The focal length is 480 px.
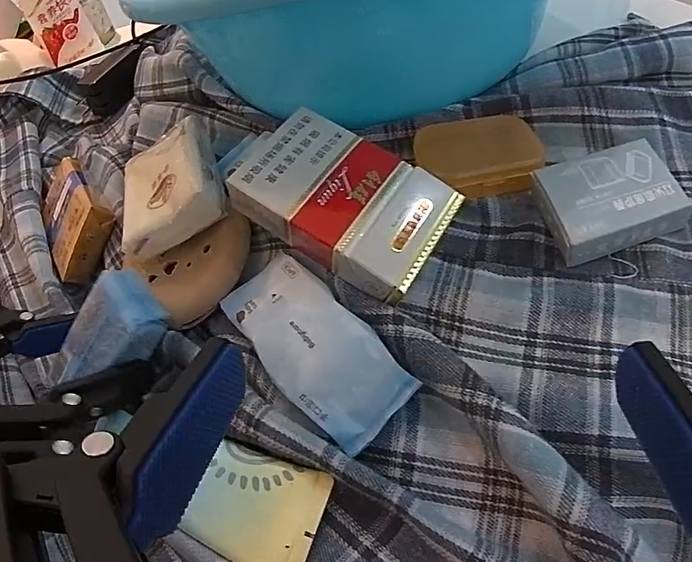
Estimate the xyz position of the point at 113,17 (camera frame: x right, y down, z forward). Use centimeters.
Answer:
(-59.2, -59.3, 92.8)

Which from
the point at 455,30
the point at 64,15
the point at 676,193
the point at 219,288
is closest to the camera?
the point at 676,193

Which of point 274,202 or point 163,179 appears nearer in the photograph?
point 274,202

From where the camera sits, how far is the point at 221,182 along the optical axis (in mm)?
244

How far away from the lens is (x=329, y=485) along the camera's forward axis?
0.17m

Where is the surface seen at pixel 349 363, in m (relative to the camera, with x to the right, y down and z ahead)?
(0.001, 0.031, 0.179)

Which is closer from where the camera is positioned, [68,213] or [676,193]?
[676,193]

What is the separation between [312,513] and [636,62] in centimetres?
28.5

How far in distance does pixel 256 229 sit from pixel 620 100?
0.665 ft

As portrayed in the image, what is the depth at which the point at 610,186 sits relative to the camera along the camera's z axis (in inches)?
7.21

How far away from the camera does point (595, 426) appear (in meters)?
0.15

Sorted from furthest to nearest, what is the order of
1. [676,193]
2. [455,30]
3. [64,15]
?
[64,15]
[455,30]
[676,193]

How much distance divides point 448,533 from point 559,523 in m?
0.04

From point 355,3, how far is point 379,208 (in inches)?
3.36

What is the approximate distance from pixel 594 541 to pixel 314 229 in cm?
15.2

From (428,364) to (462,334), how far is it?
2.6cm

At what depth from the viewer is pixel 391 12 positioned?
17.5 centimetres

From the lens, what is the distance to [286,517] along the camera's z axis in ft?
0.55

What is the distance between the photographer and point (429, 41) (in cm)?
19.5

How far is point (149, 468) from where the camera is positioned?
0.08 metres

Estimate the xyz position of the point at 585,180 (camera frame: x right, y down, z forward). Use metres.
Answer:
(0.105, -0.042, 0.188)

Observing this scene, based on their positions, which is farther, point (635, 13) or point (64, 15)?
point (64, 15)

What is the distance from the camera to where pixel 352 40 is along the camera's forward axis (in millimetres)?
189
